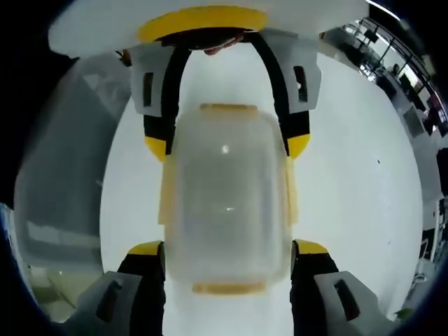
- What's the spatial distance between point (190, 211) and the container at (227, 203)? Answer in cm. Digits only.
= 4.4
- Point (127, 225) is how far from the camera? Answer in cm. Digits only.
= 17.3
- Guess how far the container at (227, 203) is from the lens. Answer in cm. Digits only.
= 16.7
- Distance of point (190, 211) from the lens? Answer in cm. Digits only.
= 16.3
